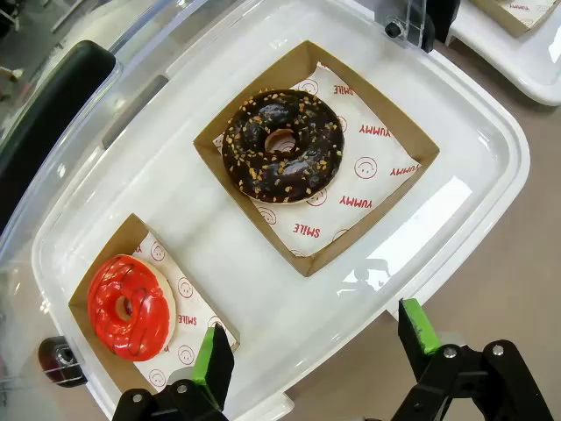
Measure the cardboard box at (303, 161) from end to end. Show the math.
Physical span ~ 13.5 cm
Edge pixels: (247, 215), (378, 91)
Apparent span = sqrt((378 - 247)**2 + (215 - 91)**2) = 180 px
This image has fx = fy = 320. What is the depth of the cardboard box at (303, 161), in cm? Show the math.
Distance from the camera = focal length * physical span / apparent span = 320 * 13.5 / 180 = 24.0 cm
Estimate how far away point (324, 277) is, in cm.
23.1
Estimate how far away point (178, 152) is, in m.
0.28
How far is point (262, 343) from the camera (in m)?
0.23
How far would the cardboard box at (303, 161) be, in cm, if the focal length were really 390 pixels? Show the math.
Distance from the camera = focal length * physical span / apparent span = 390 * 13.5 / 180 = 29.2 cm
